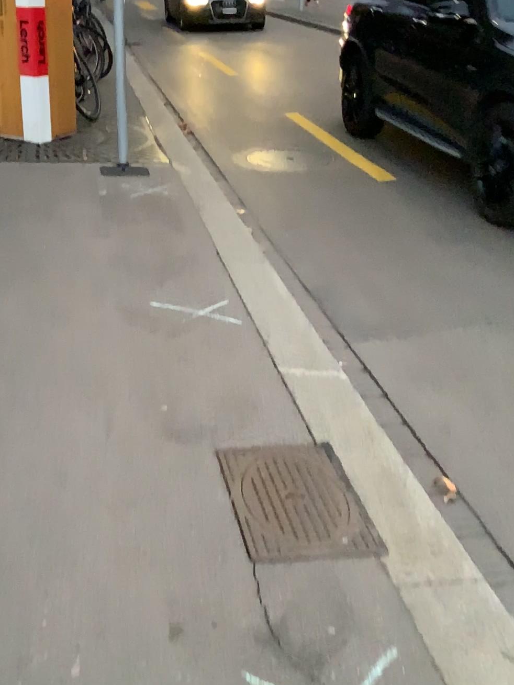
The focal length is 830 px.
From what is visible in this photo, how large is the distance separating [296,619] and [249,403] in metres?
1.03

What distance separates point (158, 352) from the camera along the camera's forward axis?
3146 mm

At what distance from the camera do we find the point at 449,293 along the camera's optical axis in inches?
164

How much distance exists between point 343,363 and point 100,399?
1.06 meters

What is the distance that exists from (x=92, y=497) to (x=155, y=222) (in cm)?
266

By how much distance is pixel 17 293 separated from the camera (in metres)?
3.59

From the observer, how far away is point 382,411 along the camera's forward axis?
3037 millimetres

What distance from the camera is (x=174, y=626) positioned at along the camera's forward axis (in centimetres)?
185

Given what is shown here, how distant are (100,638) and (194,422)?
0.98 m

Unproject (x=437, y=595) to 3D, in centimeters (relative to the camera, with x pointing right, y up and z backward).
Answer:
(44, -61, -202)

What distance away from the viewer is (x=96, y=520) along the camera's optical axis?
2194 mm

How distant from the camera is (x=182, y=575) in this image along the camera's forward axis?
6.61ft

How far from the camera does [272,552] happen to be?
2.13 meters

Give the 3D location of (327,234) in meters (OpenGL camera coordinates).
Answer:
(0.41, 0.63, -4.86)

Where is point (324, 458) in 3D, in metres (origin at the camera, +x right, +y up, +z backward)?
(0.21, -0.36, -2.56)

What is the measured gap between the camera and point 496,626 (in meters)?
1.96
